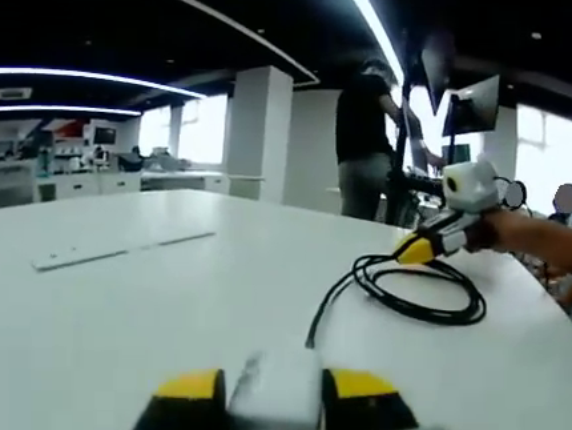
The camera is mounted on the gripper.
Prompt: Find the depth of the spot at x=172, y=116. No need to be exact.
Response: About 18 ft.

Prompt: Which one's further back, the spot at x=161, y=109 or the spot at x=290, y=332?
Response: I'd go with the spot at x=161, y=109.

Prompt: Which one is closer up, the spot at x=331, y=365 or the spot at x=382, y=160?
Response: The spot at x=331, y=365 is closer to the camera.

Prompt: camera to the spot at x=99, y=91 distance pls
No need to be exact.
Response: Depth: 15 ft.

Prompt: How much distance lies between the spot at x=161, y=109 and the spot at x=331, y=365, point to point? No need to be exact.
Response: 22 ft or so.

Prompt: Check whether the distance from the camera to the spot at x=432, y=220 exceeds 3 ft.
Response: No

